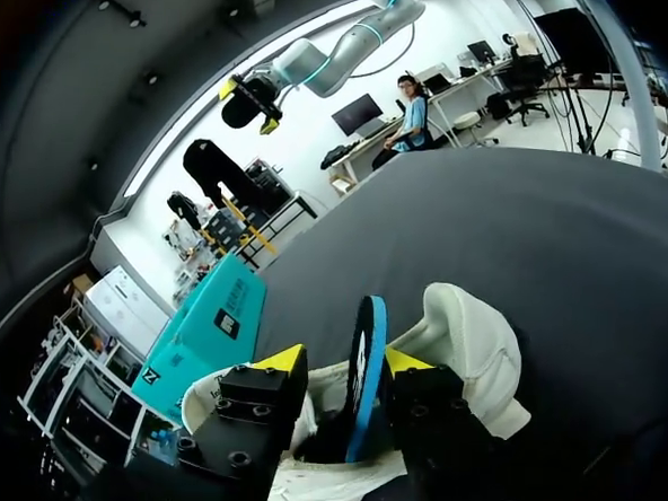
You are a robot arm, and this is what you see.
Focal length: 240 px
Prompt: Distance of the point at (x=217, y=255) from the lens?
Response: Approx. 281.1 cm

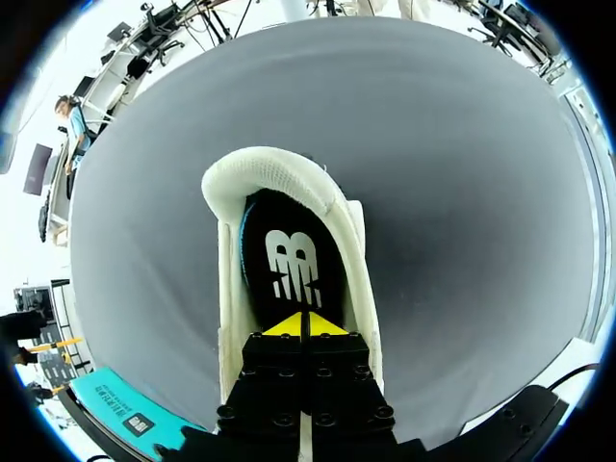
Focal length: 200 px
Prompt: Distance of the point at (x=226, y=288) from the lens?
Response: Approx. 9.7 cm

